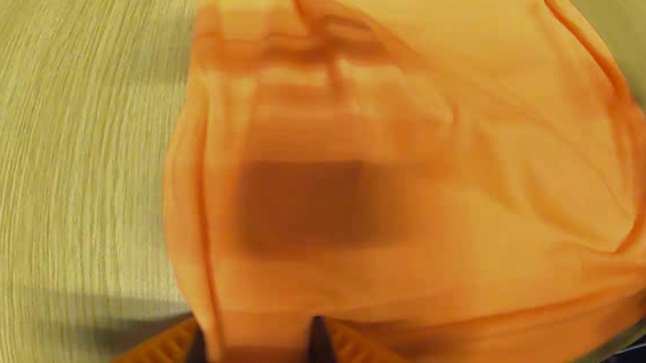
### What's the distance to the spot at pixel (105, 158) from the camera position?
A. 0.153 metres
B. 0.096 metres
A

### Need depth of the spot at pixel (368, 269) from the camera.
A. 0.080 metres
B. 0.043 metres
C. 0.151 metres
C

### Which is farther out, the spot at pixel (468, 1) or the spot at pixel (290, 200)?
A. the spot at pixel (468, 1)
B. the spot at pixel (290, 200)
A

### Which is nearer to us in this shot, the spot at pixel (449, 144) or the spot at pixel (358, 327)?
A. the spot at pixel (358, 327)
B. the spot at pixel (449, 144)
A

